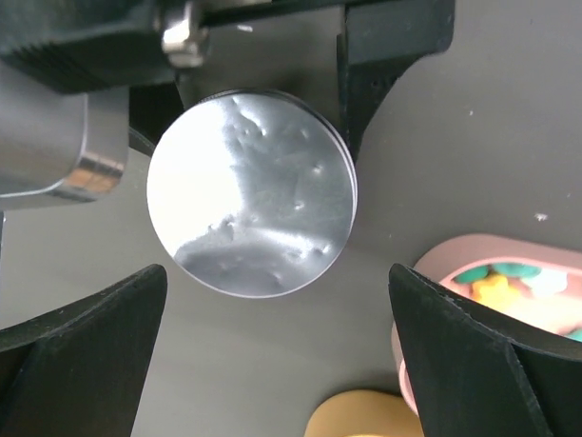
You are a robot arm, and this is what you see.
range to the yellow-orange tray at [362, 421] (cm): 21.2
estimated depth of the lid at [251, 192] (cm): 14.2
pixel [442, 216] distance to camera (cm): 20.7
